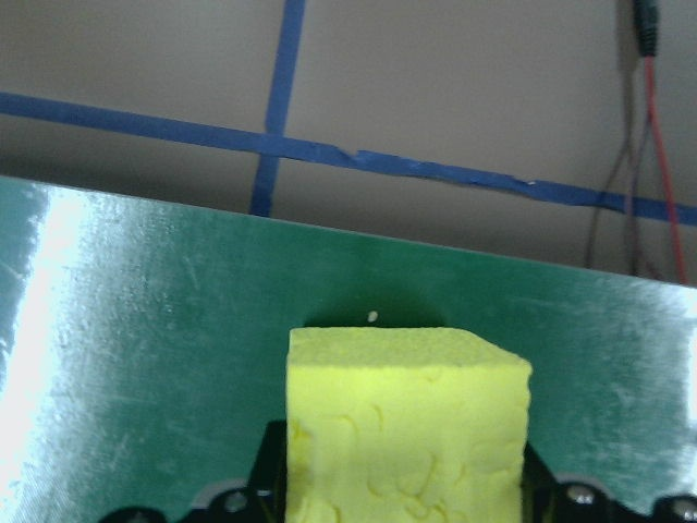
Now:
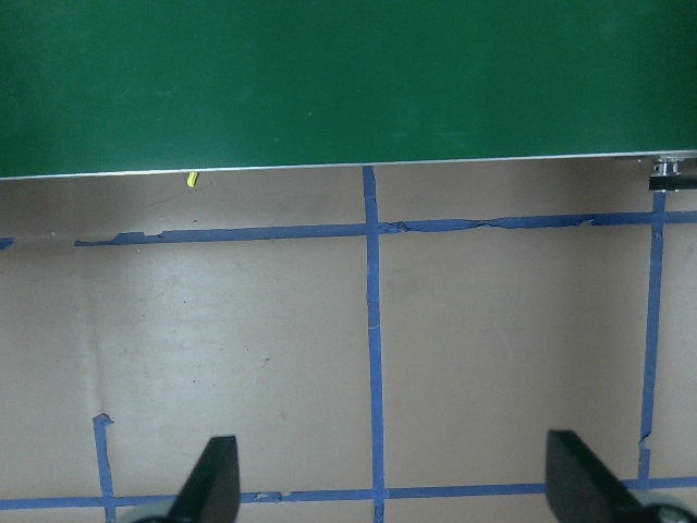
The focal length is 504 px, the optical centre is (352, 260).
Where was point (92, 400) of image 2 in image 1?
out of view
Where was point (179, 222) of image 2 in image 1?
out of view
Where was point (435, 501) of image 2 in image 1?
out of view
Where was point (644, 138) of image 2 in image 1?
out of view
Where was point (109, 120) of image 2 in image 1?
out of view
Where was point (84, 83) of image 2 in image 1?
out of view
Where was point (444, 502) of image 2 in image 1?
out of view
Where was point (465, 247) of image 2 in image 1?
out of view
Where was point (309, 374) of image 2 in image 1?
out of view
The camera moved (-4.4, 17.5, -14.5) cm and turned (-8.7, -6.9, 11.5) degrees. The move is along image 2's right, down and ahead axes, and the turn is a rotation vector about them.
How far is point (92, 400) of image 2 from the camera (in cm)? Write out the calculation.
Match in image 1: out of view, so can't triangulate
Estimated depth ≈ 44.7 cm
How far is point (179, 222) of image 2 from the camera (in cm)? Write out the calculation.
Match in image 1: out of view, so can't triangulate
Estimated depth ≈ 42.4 cm
